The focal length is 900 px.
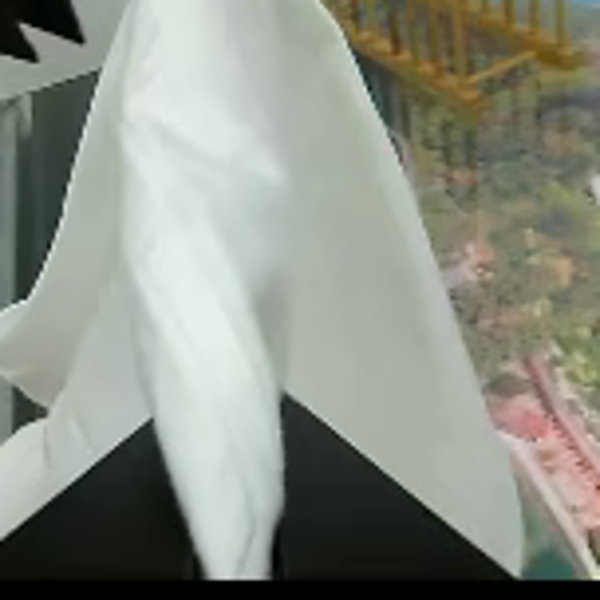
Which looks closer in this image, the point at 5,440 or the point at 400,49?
the point at 5,440

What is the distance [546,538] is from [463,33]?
69.2 cm

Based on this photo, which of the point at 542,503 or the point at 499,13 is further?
the point at 499,13

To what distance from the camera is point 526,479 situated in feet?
1.647

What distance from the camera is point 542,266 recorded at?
0.658 meters

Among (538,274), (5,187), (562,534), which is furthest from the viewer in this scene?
(5,187)

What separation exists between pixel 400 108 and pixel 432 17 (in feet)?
0.676

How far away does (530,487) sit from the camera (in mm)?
498

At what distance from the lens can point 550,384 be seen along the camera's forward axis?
21.90 inches

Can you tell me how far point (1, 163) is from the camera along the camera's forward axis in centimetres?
98.8

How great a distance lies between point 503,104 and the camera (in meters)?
0.873

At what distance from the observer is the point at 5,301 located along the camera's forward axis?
754 millimetres

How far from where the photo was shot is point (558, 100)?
2.798 ft

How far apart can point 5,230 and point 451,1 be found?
0.586 meters

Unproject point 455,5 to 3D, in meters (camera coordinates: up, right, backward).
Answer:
(0.341, 0.180, -1.065)

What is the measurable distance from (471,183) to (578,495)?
0.350 m

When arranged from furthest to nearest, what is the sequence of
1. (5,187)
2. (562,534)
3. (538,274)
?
(5,187) → (538,274) → (562,534)

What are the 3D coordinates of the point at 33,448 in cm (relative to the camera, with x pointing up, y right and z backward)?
(-10.0, -18.0, -60.1)

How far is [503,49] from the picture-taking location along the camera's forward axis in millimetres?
978

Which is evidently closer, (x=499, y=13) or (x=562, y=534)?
(x=562, y=534)

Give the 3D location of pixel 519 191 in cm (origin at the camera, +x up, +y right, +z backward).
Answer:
(8.8, 17.6, -74.8)

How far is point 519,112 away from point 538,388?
0.378 meters

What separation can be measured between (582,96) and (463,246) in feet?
0.806
